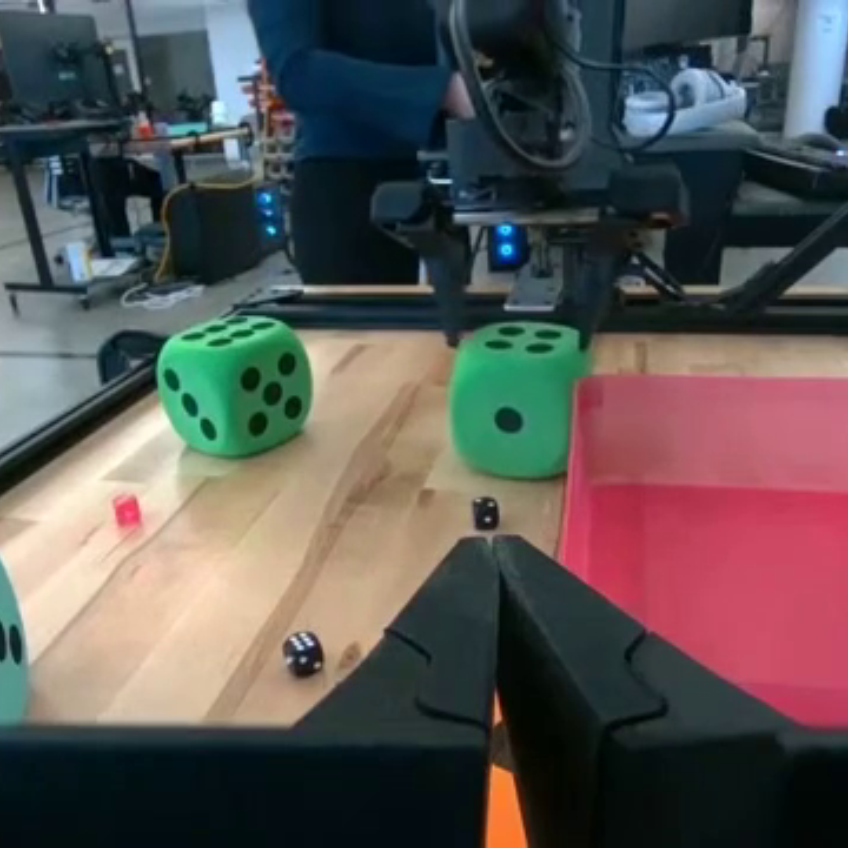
<question>The pink bin @ (806, 526) remains still. In the picture, must the green die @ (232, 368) travel down or up to get to it?</question>
<answer>down</answer>
<question>Direction check: does moving the green die to the pink bin @ (806, 526) mean going left or right in the image?</question>
<answer>right</answer>
